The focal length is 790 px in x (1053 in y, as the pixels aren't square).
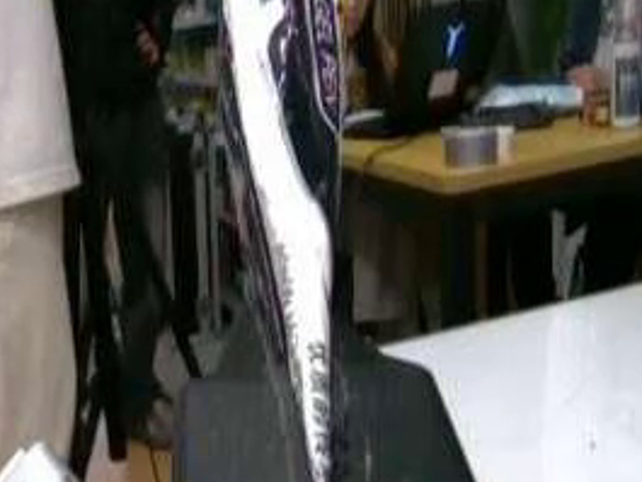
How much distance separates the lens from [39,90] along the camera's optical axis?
1113 mm

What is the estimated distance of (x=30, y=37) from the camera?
1095mm

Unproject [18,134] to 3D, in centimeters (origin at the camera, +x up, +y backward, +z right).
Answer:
(11.7, -108.6, -43.4)

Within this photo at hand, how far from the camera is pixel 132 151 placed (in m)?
2.294

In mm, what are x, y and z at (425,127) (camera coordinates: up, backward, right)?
(210, -2043, 250)

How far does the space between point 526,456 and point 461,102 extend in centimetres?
156.7

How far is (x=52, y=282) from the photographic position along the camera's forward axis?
3.623 ft

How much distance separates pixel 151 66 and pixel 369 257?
0.770m

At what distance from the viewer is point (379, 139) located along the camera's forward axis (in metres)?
2.040

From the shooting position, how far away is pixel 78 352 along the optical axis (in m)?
1.154

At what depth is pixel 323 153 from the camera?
0.117 m

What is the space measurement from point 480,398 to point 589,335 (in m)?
0.149

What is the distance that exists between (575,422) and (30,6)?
2.806ft

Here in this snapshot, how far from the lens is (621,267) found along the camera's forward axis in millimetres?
2367

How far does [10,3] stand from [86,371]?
422mm

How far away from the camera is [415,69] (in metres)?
2.034

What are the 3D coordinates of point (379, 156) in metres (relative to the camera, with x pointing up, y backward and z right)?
(0.142, -1.830, 0.124)

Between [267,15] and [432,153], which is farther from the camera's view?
[432,153]

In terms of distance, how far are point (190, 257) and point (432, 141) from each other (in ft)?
4.854
